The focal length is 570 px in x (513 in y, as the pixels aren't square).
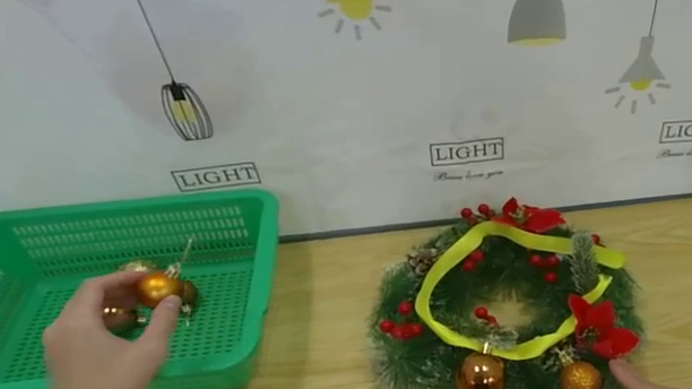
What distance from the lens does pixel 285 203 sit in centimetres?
73.2

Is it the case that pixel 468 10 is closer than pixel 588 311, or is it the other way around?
pixel 588 311

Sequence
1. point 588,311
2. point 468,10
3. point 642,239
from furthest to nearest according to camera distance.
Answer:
1. point 642,239
2. point 468,10
3. point 588,311

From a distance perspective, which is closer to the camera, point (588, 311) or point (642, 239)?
point (588, 311)

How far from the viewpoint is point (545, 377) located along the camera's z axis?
0.484 metres

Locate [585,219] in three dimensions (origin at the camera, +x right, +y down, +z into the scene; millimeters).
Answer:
(313, 33, 707)

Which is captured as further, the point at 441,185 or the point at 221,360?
the point at 441,185

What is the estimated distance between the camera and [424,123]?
671 millimetres

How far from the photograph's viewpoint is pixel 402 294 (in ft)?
1.943

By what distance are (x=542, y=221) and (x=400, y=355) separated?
0.767 feet

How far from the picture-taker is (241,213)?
2.346 ft

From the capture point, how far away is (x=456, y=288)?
2.015 feet

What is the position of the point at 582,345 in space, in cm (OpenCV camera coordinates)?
(22.1, 15.7, 49.3)

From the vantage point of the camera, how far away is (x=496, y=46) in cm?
61.7

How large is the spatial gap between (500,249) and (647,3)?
13.23 inches

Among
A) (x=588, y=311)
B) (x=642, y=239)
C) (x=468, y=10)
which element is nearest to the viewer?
(x=588, y=311)

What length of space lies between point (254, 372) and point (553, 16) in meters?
0.525

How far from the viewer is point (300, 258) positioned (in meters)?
0.747

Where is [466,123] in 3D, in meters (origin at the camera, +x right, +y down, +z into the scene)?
(0.142, -0.093, 0.673)

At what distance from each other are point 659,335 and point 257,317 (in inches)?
16.36

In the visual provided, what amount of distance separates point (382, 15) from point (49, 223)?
467 millimetres

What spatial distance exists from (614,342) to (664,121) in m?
0.337

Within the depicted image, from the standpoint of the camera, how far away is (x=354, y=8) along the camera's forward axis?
0.593m
